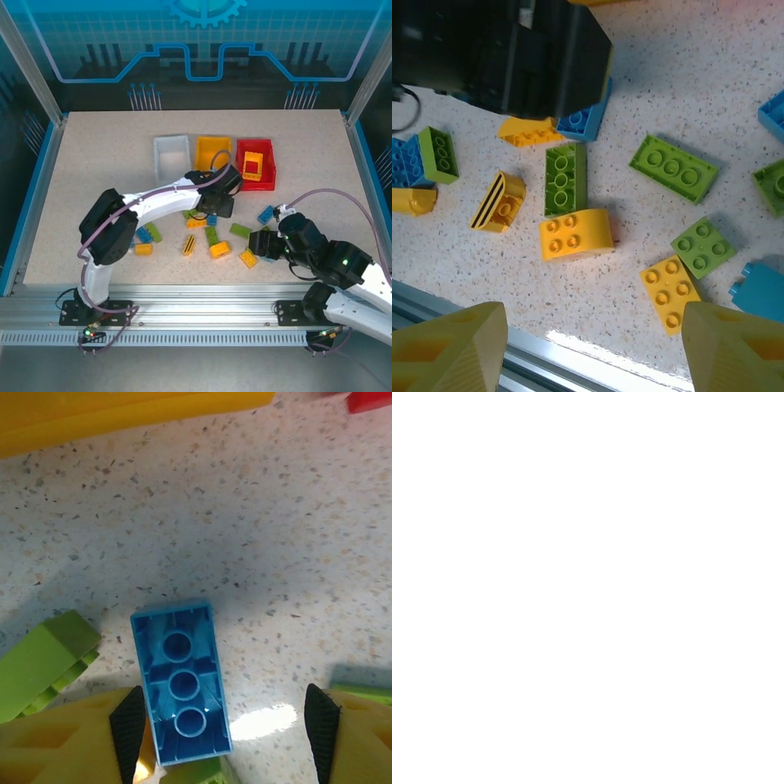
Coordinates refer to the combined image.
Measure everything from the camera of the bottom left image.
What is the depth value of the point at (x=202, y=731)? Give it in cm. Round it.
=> Roughly 13 centimetres from the viewpoint.
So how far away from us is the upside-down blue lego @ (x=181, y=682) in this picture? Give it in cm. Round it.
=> Close to 13 centimetres.
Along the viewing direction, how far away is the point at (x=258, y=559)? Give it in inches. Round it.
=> Roughly 6 inches.
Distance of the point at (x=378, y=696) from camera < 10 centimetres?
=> nope
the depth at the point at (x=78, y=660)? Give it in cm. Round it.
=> 12 centimetres.
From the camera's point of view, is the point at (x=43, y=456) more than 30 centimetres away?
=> nope
